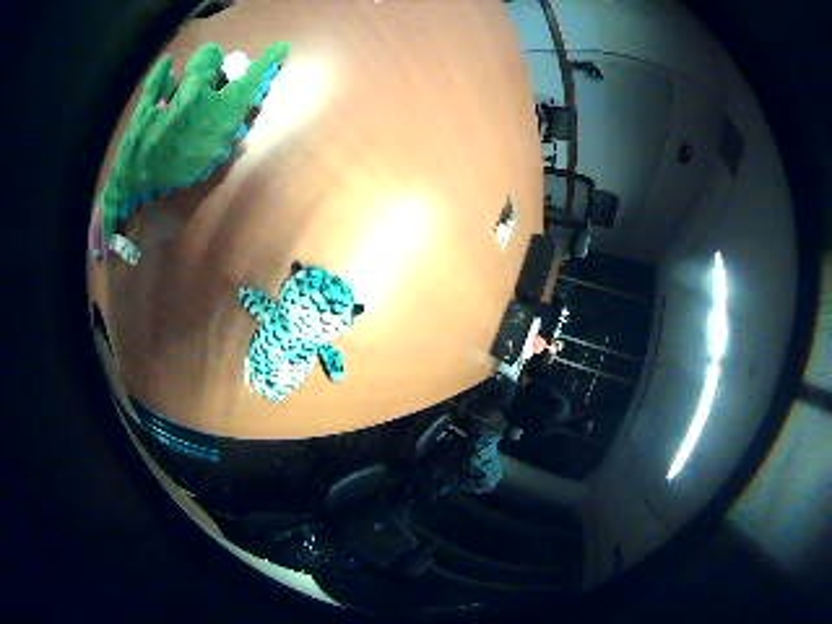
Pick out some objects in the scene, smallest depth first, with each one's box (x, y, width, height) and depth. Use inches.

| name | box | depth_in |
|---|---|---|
| teal crocheted plush toy | [239, 263, 125, 140] | 5.9 |
| black office chair | [543, 166, 76, 94] | 43.9 |

